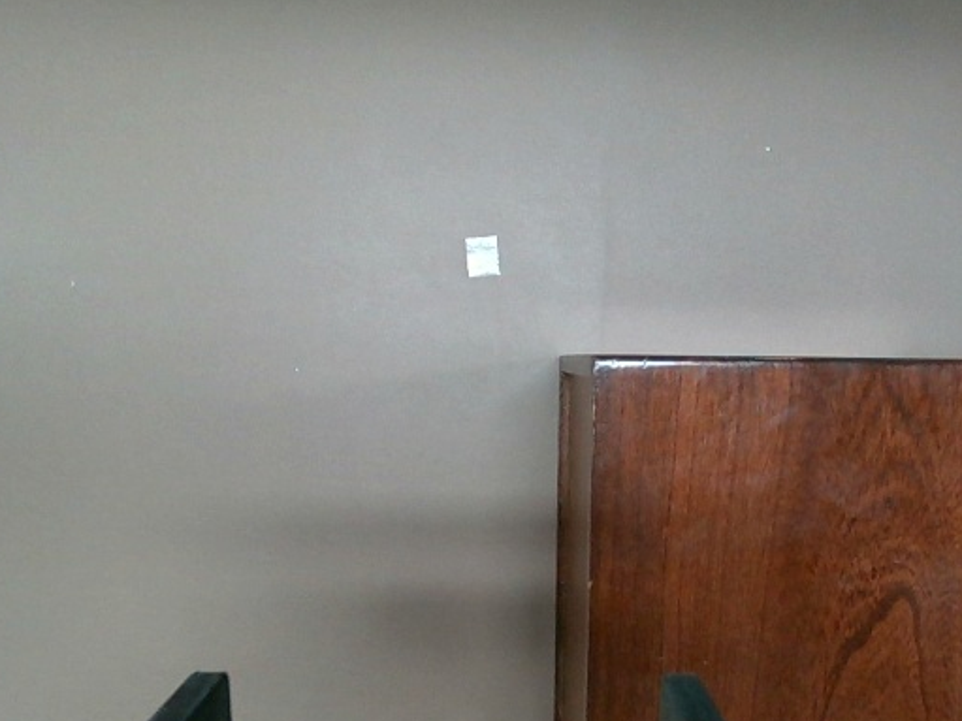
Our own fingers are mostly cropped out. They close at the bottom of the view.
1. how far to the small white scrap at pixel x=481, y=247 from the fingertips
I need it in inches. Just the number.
17
